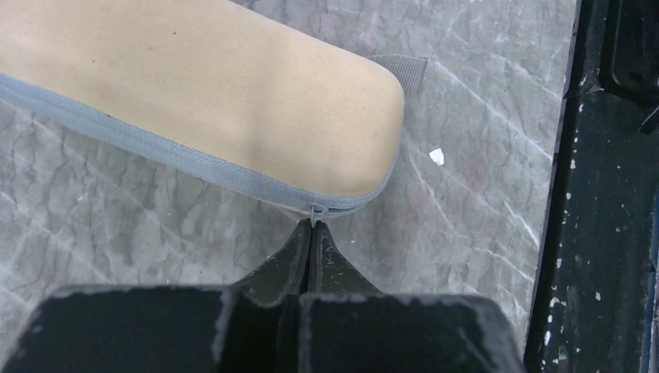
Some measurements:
In terms of depth, which comes first from the camera: the spot at <94, 259> or the spot at <262, 138>? spot at <262, 138>
How far is it from the spot at <88, 244> over to the spot at <358, 156> in centimeters? Number only. 13
Find the distance between the spot at <419, 335> and the camera. I need it in centimeters. Number only. 3
Work out how far the spot at <358, 156> is from the camera's viewpoint. I need it in centimeters. Number only. 12
Need the closer of the spot at <447, 33> and the spot at <179, 17> to the camera. spot at <179, 17>
depth from camera for the spot at <88, 244>
I need it in centimeters. Number only. 16
Please compute the straight-line distance between the spot at <94, 259> and the spot at <419, 335>. I need it in centimeters. Number only. 17
